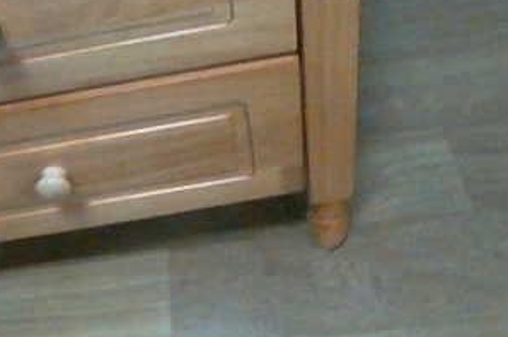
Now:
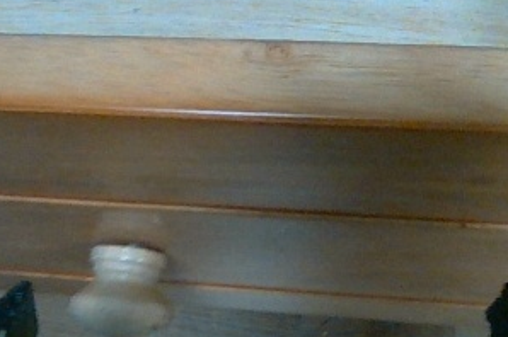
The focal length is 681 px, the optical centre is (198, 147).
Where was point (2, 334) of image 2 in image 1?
on the gripper
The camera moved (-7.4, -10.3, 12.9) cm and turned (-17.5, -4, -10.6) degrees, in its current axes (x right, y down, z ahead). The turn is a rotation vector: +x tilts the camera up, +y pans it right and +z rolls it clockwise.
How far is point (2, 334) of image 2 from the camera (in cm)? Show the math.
Match in image 1: it moves with the camera, so can't triangulate
Depth ≈ 9.0 cm
